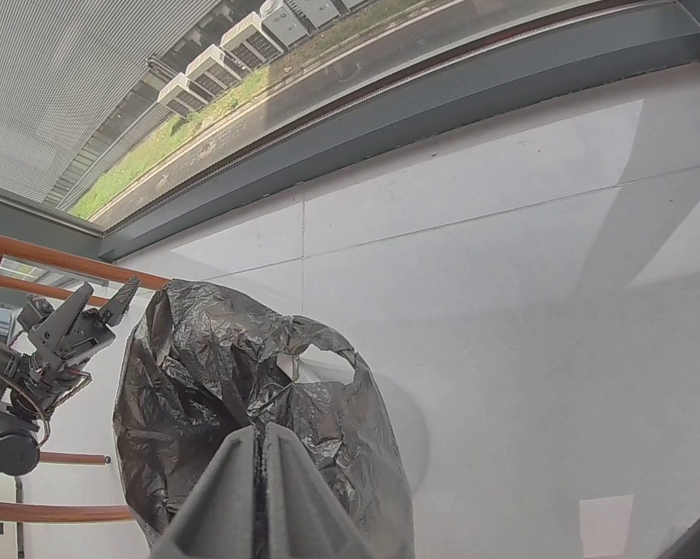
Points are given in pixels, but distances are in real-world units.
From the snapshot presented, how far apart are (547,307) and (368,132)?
330 mm

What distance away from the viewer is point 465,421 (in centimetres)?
35.8

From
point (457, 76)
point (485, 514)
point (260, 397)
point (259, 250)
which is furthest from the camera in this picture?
point (259, 250)

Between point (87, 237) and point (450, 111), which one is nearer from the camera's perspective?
point (450, 111)

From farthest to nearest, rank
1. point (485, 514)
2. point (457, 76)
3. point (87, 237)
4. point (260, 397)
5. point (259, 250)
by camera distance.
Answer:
point (87, 237)
point (259, 250)
point (457, 76)
point (485, 514)
point (260, 397)

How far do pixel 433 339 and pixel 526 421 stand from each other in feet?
0.46

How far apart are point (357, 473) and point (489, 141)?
0.44 meters

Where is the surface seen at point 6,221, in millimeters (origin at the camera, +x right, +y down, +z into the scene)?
(-939, -158, 575)

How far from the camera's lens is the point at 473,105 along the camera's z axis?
414 millimetres

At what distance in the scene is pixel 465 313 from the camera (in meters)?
0.39

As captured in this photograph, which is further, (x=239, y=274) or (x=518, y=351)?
(x=239, y=274)

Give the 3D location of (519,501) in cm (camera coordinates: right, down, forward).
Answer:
(19.2, 23.1, 30.6)

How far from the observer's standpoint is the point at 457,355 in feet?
1.25

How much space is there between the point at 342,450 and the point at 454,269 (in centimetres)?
31.2

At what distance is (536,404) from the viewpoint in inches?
12.97

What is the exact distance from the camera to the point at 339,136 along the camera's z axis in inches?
19.26

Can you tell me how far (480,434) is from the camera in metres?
0.35

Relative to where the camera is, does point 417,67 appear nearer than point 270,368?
No

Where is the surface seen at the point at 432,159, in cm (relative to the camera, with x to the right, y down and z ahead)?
(12.2, -16.6, 45.8)

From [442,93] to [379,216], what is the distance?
0.642ft

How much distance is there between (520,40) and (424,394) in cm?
47.8

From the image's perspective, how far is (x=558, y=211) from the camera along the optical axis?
36.5 centimetres

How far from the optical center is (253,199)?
614 mm
